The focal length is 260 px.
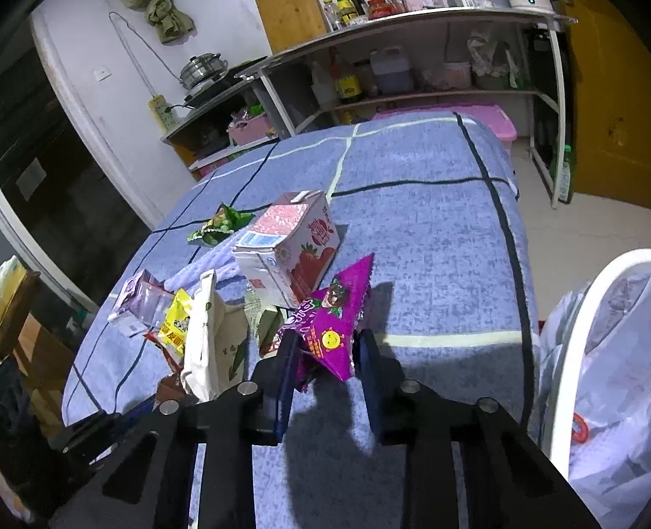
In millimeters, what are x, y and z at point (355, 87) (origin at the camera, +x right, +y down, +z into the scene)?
(131, -774, 948)

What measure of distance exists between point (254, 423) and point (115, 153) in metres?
1.457

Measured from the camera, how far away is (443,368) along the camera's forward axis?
11.7cm

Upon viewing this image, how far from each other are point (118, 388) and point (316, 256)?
261 mm

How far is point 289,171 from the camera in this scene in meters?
0.354

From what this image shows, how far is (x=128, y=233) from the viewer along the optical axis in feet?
7.661

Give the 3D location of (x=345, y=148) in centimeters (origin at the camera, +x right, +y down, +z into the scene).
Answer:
(2.7, -15.9, 33.4)

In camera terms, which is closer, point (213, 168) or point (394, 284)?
point (394, 284)

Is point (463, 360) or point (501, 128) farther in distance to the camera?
point (501, 128)

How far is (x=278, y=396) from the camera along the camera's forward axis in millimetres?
74

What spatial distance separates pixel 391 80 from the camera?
85.9 cm

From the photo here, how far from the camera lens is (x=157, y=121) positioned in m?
1.036

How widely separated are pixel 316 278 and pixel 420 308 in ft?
0.238

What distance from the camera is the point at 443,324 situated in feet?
0.436

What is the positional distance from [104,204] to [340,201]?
3.192 meters

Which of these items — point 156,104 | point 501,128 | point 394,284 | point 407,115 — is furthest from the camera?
point 156,104

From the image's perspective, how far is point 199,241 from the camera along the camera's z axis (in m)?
0.231
